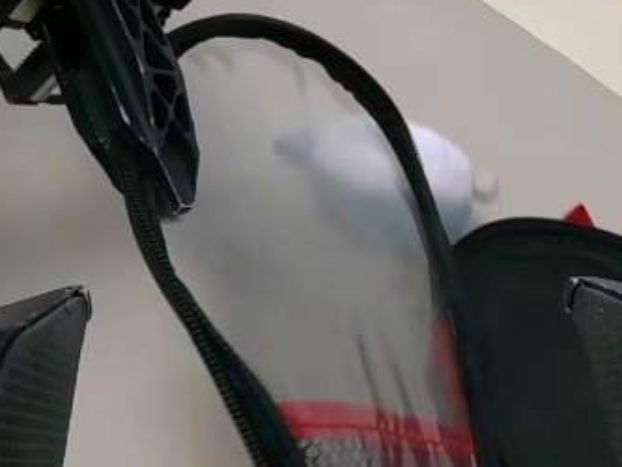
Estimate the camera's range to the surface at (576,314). It's about 4.2 in away.
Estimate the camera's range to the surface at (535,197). It's about 18.8 in away.
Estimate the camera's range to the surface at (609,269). It's about 14.9 in away.
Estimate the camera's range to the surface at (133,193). It's about 7.8 in away.
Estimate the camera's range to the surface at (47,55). It's about 8.5 in away.
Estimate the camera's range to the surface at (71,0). It's about 7.8 in away.
